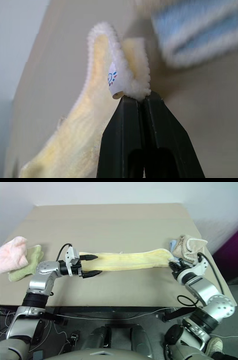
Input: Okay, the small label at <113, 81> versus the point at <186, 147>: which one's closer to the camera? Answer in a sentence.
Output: The nearer one is the point at <186, 147>.
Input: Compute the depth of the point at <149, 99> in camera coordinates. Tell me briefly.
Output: 7.6cm from the camera.
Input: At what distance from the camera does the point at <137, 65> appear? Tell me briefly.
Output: Looks like 9.5cm.
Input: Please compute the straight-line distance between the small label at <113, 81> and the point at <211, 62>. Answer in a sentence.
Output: My estimate is 6.6cm.
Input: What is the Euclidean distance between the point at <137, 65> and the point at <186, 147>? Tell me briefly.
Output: Looks like 4.9cm.
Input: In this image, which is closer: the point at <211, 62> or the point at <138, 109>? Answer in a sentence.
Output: That's the point at <138, 109>.
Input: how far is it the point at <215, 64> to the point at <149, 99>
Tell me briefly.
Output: 6.1cm
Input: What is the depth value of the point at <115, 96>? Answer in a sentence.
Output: It's roughly 9.6cm from the lens.
